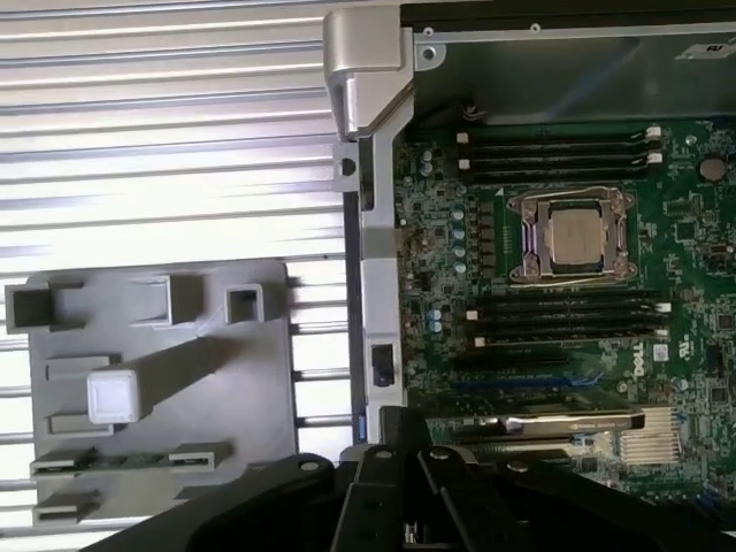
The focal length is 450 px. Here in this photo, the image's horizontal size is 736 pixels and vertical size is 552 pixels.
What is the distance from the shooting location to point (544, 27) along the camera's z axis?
21.1 cm

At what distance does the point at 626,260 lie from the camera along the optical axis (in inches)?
13.90

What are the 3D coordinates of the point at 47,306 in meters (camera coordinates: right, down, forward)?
(-0.265, 0.021, 0.372)

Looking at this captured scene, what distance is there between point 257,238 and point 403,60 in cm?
21.4

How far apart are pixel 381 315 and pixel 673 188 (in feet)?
0.962

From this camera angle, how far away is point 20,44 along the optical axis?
0.384 meters

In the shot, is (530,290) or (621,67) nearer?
(621,67)

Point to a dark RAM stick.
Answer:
(129,461)

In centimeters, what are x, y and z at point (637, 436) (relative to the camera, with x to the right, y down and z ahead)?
(21.1, 12.1, 34.9)

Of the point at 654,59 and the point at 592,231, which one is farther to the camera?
the point at 592,231

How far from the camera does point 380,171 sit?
0.226 meters

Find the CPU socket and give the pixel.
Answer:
[573,236]

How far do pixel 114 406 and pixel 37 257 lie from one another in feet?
0.752

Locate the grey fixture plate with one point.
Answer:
(230,380)

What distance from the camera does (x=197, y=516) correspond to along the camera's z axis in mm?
80

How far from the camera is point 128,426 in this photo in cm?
37.4

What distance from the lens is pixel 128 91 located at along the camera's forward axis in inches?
15.14

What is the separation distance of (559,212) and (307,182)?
0.672 feet

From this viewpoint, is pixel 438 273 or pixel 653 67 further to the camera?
pixel 438 273

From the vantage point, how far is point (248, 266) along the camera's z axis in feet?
1.240
